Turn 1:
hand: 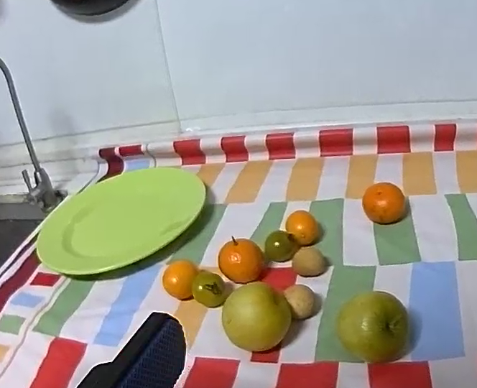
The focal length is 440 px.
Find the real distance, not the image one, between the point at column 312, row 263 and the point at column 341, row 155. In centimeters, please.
Around 23.9 cm
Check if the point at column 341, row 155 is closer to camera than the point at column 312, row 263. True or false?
False
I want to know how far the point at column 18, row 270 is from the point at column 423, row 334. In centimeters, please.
Around 45.2 cm
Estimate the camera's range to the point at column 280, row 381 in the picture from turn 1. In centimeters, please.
Around 29.0 cm
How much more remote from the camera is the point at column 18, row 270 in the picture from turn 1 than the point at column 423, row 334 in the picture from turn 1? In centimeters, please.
Around 20.0 cm
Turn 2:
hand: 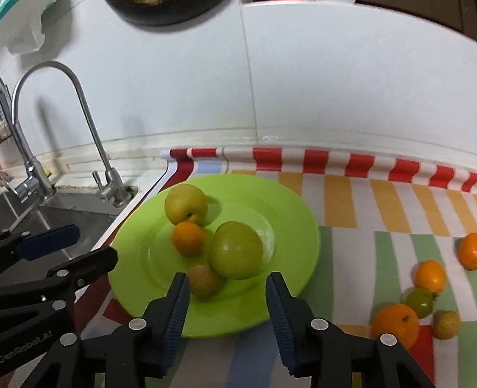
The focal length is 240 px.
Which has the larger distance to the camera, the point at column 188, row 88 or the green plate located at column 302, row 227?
The point at column 188, row 88
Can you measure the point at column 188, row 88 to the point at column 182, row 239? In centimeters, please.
Around 23.6 cm
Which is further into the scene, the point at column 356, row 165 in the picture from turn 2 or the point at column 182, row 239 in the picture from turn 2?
The point at column 356, row 165 in the picture from turn 2
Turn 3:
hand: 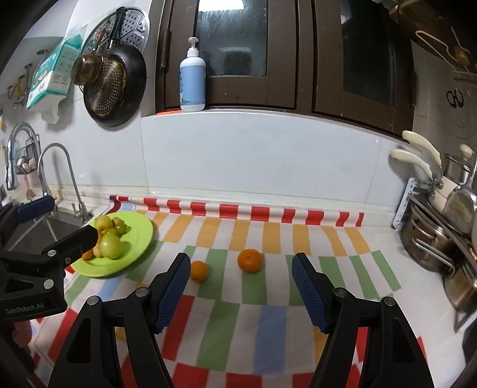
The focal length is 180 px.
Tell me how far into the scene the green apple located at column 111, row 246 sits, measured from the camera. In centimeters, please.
Around 27.3 cm
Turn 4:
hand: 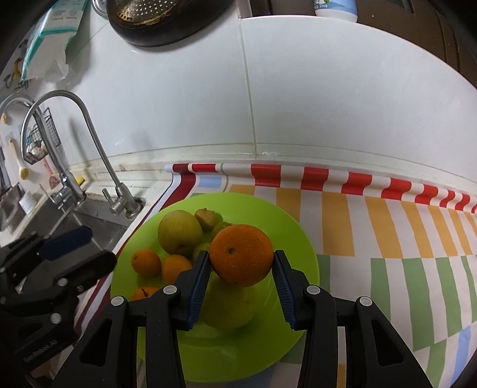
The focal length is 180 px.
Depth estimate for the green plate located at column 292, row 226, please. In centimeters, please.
Around 19.1 cm
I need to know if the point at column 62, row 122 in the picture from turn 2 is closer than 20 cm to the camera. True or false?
False
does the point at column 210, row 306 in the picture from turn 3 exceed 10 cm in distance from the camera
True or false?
True
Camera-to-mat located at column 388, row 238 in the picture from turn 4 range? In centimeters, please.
Around 17.5 cm
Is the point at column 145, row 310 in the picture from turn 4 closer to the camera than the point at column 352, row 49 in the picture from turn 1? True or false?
True
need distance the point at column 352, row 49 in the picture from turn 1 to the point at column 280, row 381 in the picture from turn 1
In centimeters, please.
Around 40.6 cm
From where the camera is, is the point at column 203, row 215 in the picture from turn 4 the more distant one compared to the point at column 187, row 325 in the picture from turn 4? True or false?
True
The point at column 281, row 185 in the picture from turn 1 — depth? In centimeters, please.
Around 53.9 cm
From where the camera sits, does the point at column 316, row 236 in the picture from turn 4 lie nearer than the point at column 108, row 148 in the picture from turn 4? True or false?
True
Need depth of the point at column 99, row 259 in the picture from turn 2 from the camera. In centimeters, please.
Around 12.9 cm
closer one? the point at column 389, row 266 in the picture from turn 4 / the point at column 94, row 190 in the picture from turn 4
The point at column 389, row 266 in the picture from turn 4
